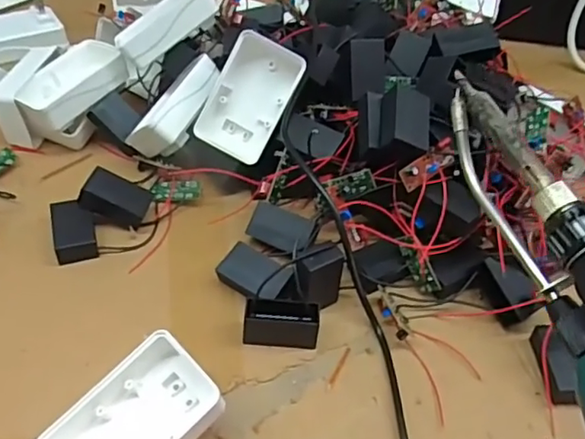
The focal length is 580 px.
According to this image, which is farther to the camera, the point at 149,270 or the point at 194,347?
the point at 149,270

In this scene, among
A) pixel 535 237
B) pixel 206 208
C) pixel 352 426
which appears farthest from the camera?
pixel 206 208

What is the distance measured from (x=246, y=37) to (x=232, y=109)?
0.188ft

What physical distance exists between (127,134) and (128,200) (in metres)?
0.07

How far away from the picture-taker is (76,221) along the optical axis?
427mm

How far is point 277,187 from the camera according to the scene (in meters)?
0.45

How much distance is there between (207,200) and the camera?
1.549ft

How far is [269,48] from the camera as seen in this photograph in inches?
17.88

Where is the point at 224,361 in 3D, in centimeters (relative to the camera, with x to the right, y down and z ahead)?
(-4.3, 9.0, 36.8)

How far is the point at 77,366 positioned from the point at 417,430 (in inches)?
8.28

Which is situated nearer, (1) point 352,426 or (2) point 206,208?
(1) point 352,426

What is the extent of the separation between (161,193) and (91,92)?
10.5 cm

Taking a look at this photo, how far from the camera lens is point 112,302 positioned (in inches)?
15.55

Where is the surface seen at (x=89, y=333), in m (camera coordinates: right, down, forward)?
(-0.131, 0.074, 0.376)

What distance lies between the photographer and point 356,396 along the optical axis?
360 mm

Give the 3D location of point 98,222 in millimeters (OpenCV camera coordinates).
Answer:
(-147, 3, 442)

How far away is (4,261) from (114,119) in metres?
0.14

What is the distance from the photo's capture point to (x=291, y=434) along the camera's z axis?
1.115ft

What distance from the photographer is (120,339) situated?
1.225 ft

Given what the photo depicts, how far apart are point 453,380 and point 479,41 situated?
26.8 centimetres

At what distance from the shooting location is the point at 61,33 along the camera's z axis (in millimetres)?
619

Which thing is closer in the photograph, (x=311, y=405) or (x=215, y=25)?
(x=311, y=405)

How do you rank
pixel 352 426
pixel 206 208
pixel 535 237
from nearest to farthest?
pixel 352 426
pixel 535 237
pixel 206 208
